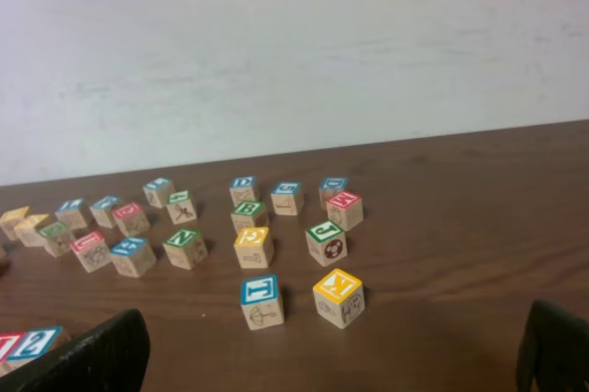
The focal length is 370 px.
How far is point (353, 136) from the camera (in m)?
0.611
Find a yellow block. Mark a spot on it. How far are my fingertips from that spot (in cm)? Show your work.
Where the fingertips would meet: at (328, 342), depth ≈ 9.5 cm
Yellow block: at (338, 283), depth ≈ 30.4 cm
Forward = object depth - fingertip depth = 30.4 - 9.5 = 20.9 cm
Right of the fingertips ≈ 0.8 cm
Down from the fingertips ≈ 2.9 cm
Total distance = √(forward² + right² + down²) = √(20.9² + 0.8² + 2.9²) = 21.1 cm
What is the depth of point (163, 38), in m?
0.537
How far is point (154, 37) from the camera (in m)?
0.536
